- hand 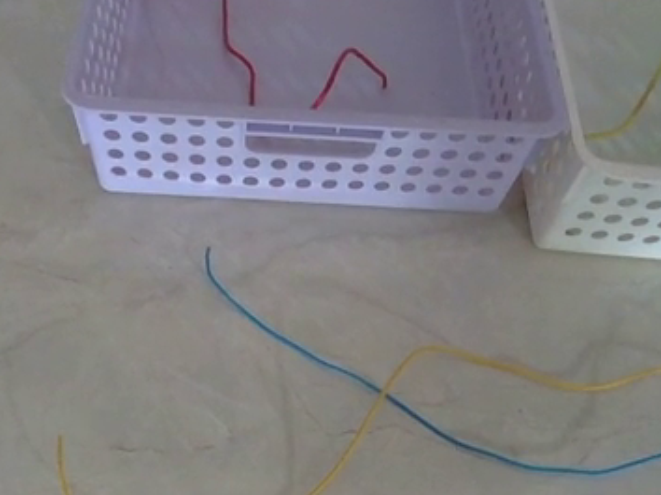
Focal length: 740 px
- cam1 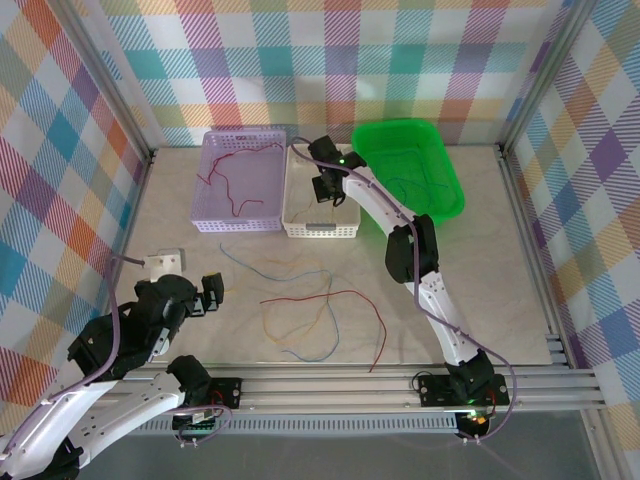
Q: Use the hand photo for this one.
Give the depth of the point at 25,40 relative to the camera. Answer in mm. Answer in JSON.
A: {"estimate_mm": 492}
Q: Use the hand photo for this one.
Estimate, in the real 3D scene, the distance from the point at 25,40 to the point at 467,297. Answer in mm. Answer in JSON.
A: {"estimate_mm": 338}
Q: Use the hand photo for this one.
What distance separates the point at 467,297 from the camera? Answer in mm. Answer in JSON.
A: {"estimate_mm": 417}
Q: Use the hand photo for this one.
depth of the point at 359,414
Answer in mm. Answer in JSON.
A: {"estimate_mm": 367}
